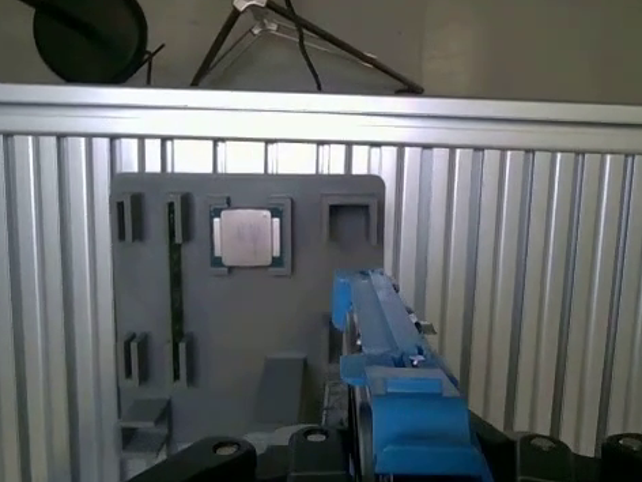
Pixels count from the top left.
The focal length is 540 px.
Depth to the spot at (135, 272), please. Measure in meters.
approximately 0.409 m

How far is the spot at (83, 440) from where the picture was taken? Measure in meters.
approximately 0.428 m

Roughly how far is the spot at (241, 244) from the spot at (135, 272) in the actual scene? Measure in meters.
approximately 0.085 m

depth from camera for the spot at (241, 244)
Measure in meters.
approximately 0.396 m

